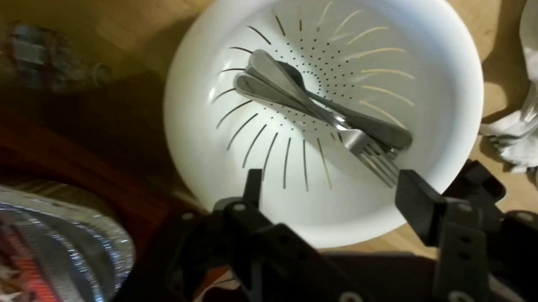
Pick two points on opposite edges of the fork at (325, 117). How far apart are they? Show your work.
Actual size ≈ 19.6 cm
Opposite edges: (247, 67), (393, 161)
Size in the image = √((393 − 247)² + (161 − 67)²) = 174 px
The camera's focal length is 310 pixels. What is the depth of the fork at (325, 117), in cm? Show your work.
Depth = focal length × actual size / size in the image = 310 × 19.6 / 174 = 34.9 cm
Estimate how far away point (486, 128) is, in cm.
41.0
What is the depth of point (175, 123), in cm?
26.3
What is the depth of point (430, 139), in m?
0.289
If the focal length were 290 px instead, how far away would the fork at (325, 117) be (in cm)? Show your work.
Depth = focal length × actual size / size in the image = 290 × 19.6 / 174 = 32.7 cm
